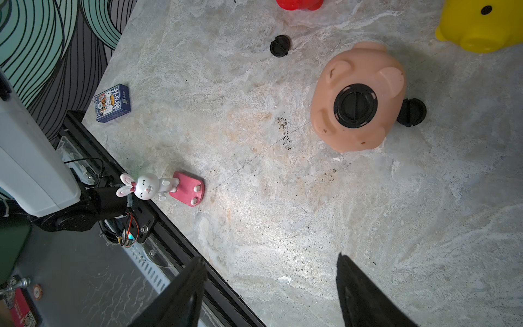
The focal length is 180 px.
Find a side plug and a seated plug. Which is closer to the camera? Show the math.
Side plug: pixel (411, 112), depth ≈ 25.9 cm
Seated plug: pixel (355, 105), depth ≈ 20.0 cm
Compare the depths: 20.0 < 25.9
Answer: seated plug
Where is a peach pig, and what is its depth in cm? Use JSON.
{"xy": [365, 139], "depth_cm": 20.1}
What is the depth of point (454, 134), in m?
0.253
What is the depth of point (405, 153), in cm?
26.9
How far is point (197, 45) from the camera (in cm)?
38.3
